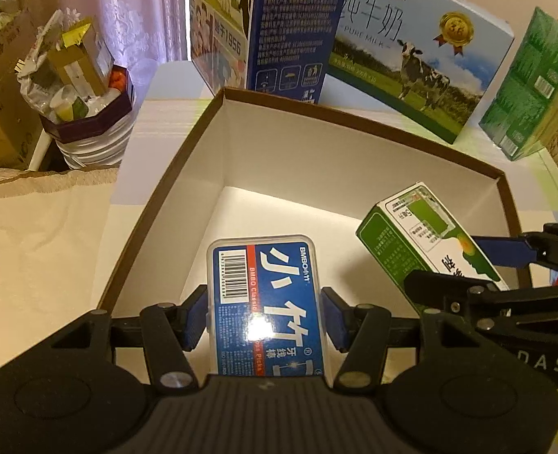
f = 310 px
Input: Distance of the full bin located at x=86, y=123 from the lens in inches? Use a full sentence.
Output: The picture puts the full bin located at x=86, y=123 at a depth of 26.2 inches.
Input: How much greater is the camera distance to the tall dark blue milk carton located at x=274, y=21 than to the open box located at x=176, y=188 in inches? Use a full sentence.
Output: The depth of the tall dark blue milk carton located at x=274, y=21 minus the depth of the open box located at x=176, y=188 comes out to 1.6 inches.
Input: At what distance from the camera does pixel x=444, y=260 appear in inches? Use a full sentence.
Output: Measured from the camera, pixel x=444, y=260 is 5.9 inches away.
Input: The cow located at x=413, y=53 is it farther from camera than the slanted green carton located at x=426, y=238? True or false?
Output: true
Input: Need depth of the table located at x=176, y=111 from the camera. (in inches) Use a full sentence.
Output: In camera coordinates, the table located at x=176, y=111 has a depth of 13.9 inches.
